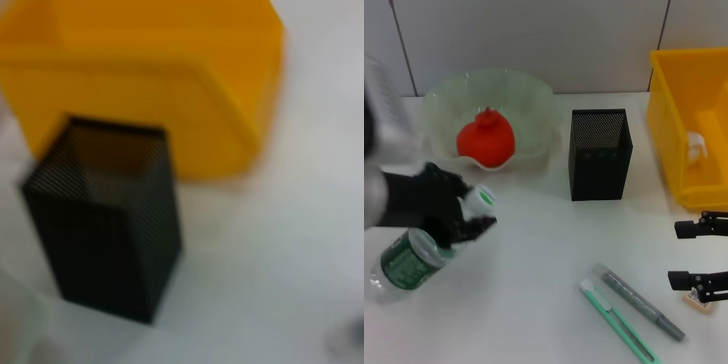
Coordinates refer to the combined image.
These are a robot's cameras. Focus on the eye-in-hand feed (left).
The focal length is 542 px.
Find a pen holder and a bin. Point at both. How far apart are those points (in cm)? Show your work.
Pen holder: at (109, 224), depth: about 29.3 cm
Bin: at (136, 72), depth: about 37.7 cm
Gap in the image plane: about 10.6 cm
Depth gap = 37.7 - 29.3 = 8.4 cm
Total distance = sqrt(gap in the image plane^2 + depth gap^2) = sqrt(10.6^2 + 8.4^2) = 13.5 cm
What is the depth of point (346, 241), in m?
0.37
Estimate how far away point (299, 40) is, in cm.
52.5
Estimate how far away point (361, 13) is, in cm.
53.2
